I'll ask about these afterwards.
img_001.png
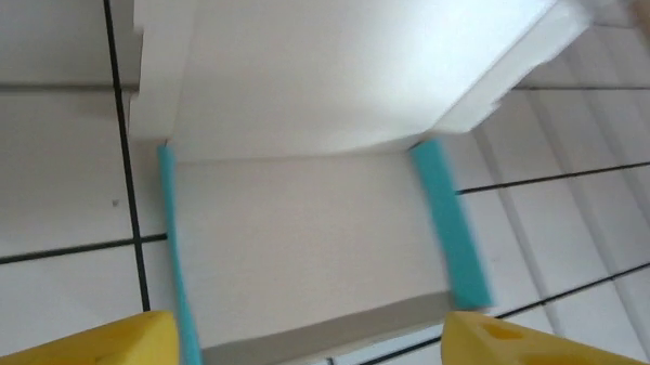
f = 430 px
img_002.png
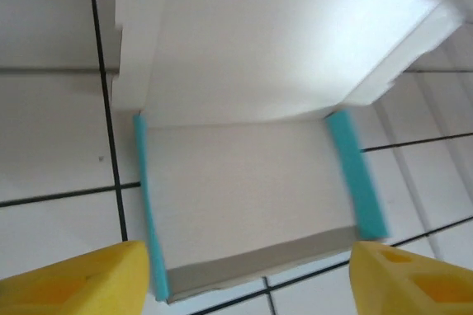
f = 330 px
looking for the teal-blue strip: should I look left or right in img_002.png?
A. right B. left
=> B.
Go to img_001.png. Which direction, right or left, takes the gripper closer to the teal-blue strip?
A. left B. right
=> A.
